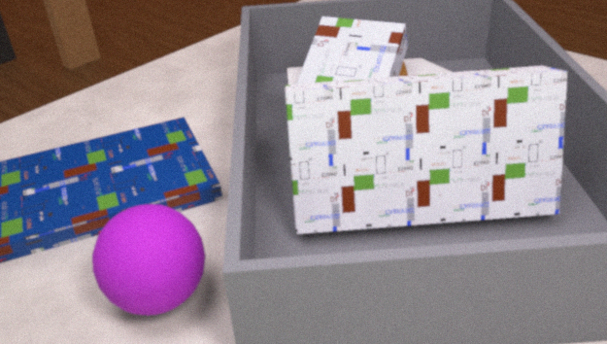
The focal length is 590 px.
[request] Which is the more faraway one, the ball @ (149,259) or the book @ (89,188)?
(a) the book
(b) the ball
[reply] a
[request] Distance, the book @ (89,188) to the box @ (426,148)?
(a) 52.8 centimeters
(b) 25.7 centimeters
[reply] b
[request] Say the depth of pixel (282,95).
(a) 59.2 centimeters
(b) 100.4 centimeters
(c) 170.2 centimeters
[reply] a
[request] what is distance between pixel (172,196) and the ball @ (149,259)
(a) 18.6 centimeters
(b) 12.0 centimeters
[reply] b
[request] Along the viewing direction, how far away is the box @ (426,148)?
(a) 19.8 centimeters
(b) 10.1 centimeters
(c) 38.8 centimeters
(d) 75.9 centimeters
[reply] c
